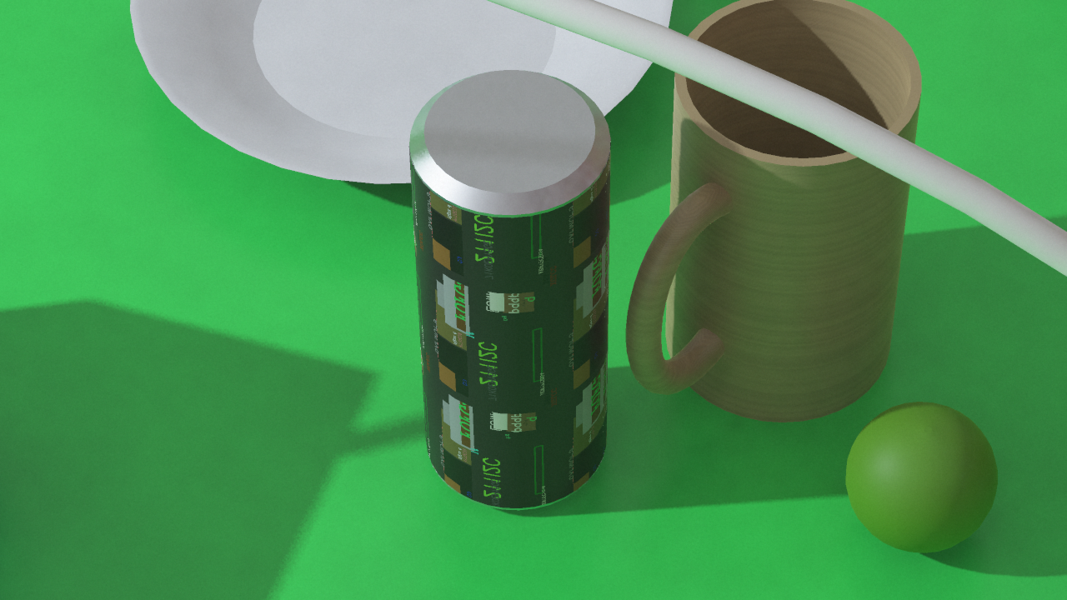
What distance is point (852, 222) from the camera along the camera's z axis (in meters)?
0.852

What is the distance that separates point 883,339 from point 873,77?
0.081 m

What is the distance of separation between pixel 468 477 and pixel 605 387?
47 millimetres

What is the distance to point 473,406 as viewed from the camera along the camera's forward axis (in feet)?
2.809

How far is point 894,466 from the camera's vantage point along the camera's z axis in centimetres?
85.4

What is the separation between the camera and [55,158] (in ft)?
3.239

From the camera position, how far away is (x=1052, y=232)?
24.26 inches

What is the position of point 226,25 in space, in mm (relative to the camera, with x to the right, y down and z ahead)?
(-101, -91, 1015)

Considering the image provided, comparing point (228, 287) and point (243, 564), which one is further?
point (228, 287)

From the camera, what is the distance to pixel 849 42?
34.60 inches

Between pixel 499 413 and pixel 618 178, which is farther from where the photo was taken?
pixel 618 178

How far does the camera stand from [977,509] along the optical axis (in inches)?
33.81

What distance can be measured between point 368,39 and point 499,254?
9.00 inches

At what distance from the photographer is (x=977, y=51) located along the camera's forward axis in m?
1.015

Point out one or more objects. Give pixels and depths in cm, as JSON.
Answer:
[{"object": "can", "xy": [513, 285], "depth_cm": 81.4}]

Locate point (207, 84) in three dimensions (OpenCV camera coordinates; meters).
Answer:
(-0.105, -0.069, 0.987)

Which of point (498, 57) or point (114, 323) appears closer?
point (114, 323)

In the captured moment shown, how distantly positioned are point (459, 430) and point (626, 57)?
0.569 ft
